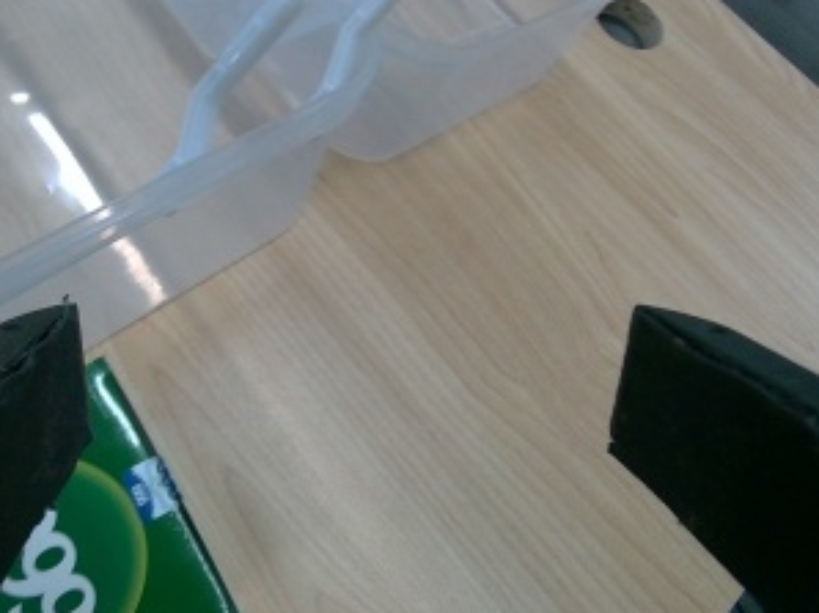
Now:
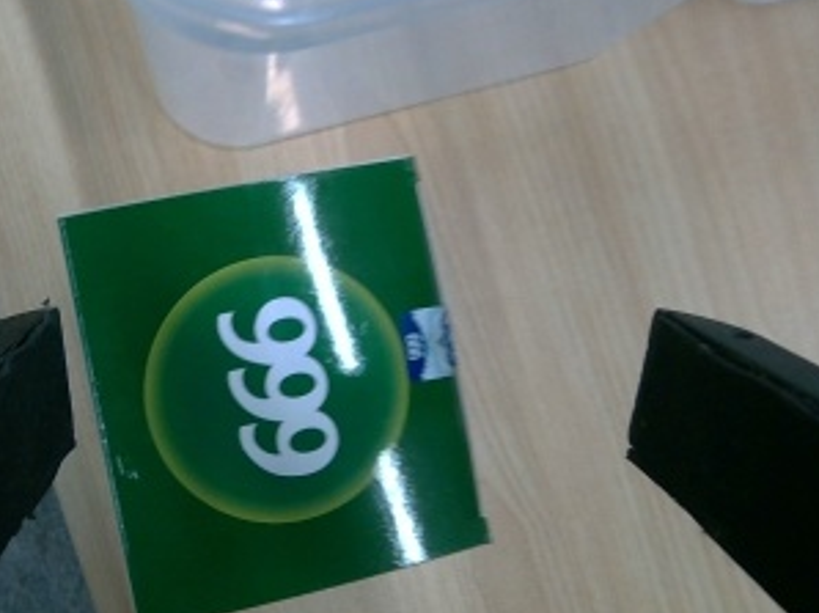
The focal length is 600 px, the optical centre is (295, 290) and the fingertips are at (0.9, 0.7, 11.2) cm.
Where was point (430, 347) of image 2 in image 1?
[153, 491]
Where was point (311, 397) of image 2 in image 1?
[64, 564]
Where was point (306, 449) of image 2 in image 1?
[69, 610]
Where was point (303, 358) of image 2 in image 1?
[51, 535]
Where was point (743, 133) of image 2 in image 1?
[424, 242]
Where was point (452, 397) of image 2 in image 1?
[182, 527]
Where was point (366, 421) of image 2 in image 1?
[115, 570]
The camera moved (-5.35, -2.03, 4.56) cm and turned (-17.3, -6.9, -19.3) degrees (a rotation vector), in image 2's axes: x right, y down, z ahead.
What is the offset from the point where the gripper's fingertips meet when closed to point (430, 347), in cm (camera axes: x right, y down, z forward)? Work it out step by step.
In image 1: (153, 491)
Lens distortion: small
Corrected for the turn = (153, 491) rotated by (17.3, 6.9, 19.3) degrees = (206, 261)
Shift in x = 206 - 430 = -224 px
Pixels from centre = 206 - 295 = -89 px
Depth = (focal length * move right - pixels from centre * move ahead) / shift = (600 * (-5.35) - (-89) * 4.56) / (-224) = (-3210 - (-405.84)) / (-224) = -2804.16 / (-224) = 12.5 cm
Right of the camera = (x - centre x) * depth / focal length = (430 - 295) * 12.5 / 600 = 2.8 cm
Down from the camera = (y - centre y) * depth / focal length = (347 - 290) * 12.5 / 600 = 1.2 cm
Offset = (right, down, depth) - fingertips = (2.8, 1.2, 12.5) - (0.9, 0.7, 11.2) = (1.9, 0.5, 1.3) cm
Would closing now pinch that exact spot? maybe
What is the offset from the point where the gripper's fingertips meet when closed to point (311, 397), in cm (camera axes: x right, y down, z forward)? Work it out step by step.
In image 1: (64, 564)
Lens distortion: small
Corrected for the turn = (64, 564) rotated by (17.3, 6.9, 19.3) degrees = (115, 294)
Shift in x = 115 - 311 = -196 px
Pixels from centre = 115 - 295 = -180 px
Depth = (focal length * move right - pixels from centre * move ahead) / shift = (600 * (-5.35) - (-180) * 4.56) / (-196) = (-3210 - (-820.8)) / (-196) = -2389.2 / (-196) = 12.2 cm
Right of the camera = (x - centre x) * depth / focal length = (311 - 295) * 12.2 / 600 = 0.3 cm
Down from the camera = (y - centre y) * depth / focal length = (397 - 290) * 12.2 / 600 = 2.2 cm
Offset = (right, down, depth) - fingertips = (0.3, 2.2, 12.2) - (0.9, 0.7, 11.2) = (-0.6, 1.5, 1.0) cm
Would closing now pinch that exact spot? maybe
